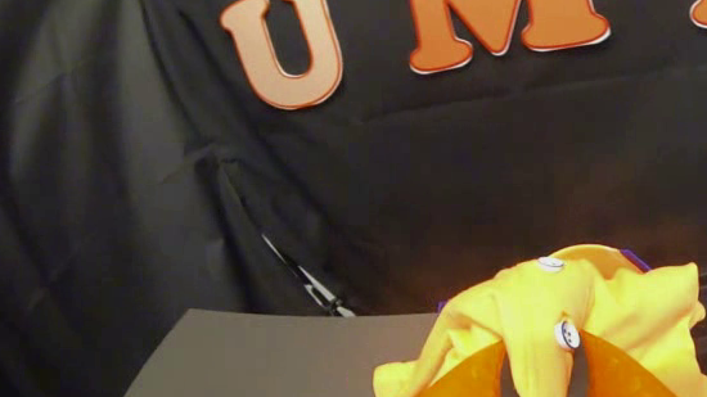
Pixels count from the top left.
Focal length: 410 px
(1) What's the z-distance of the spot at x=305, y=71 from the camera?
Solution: About 86.4 centimetres.
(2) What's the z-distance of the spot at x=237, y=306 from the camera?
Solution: About 106.0 centimetres.
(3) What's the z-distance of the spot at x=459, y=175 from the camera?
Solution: About 86.8 centimetres.
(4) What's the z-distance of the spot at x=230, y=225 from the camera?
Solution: About 109.7 centimetres.
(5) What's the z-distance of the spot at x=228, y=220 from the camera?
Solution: About 109.0 centimetres.
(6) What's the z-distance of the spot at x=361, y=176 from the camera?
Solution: About 97.3 centimetres.
